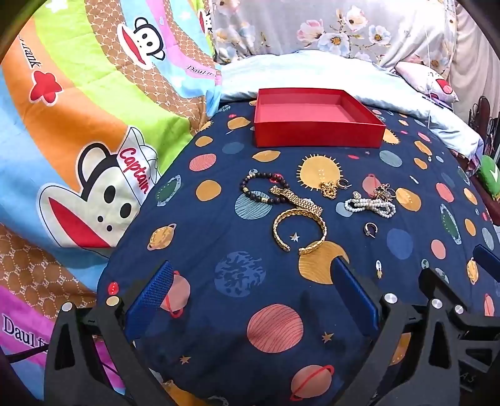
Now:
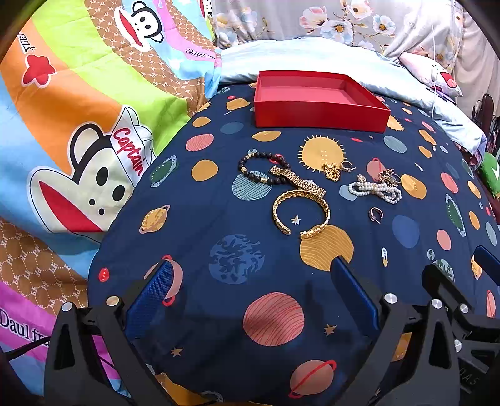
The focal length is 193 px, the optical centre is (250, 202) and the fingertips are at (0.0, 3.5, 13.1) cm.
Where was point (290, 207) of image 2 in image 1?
[289, 225]
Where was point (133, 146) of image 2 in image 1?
[139, 166]
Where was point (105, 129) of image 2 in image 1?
[111, 148]
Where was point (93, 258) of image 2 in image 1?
[101, 272]
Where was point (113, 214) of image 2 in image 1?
[121, 231]
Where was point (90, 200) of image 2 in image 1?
[98, 216]
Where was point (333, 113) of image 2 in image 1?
[330, 132]
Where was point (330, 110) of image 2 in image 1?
[327, 129]
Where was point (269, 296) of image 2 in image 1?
[271, 308]
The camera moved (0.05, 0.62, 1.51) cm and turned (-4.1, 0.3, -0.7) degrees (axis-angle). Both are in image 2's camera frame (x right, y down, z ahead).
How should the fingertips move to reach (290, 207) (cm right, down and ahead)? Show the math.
Match in image 1: (289, 225)
Lens distortion: small
With the camera's turn undone = (289, 225) rotated by (4.1, -0.3, 0.7) degrees = (288, 212)
Parallax in y = 212 − 207 = 5 px, too small to triangulate
Depth ≈ 20.2 cm
Right of the camera = (x − centre x) × depth ÷ focal length = (290 − 250) × 20.2 ÷ 193 = 4.2 cm
Down from the camera = (y − centre y) × depth ÷ focal length = (207 − 202) × 20.2 ÷ 193 = 0.5 cm
From the fingertips = (right, down, depth) − fingertips = (4.2, 0.5, 20.2) − (0.0, 3.5, 13.1) = (4.2, -3.0, 7.1) cm
Between the fingers? no
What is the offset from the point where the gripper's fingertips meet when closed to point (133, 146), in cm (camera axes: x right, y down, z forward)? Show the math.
Match in image 1: (139, 166)
Lens distortion: too large to triangulate
Depth ≈ 25.2 cm
Right of the camera ≈ -18.2 cm
Down from the camera ≈ -8.7 cm
From the fingertips = (right, down, depth) − fingertips = (-18.2, -8.7, 25.2) − (0.0, 3.5, 13.1) = (-18.2, -12.2, 12.1) cm
Between the fingers? no
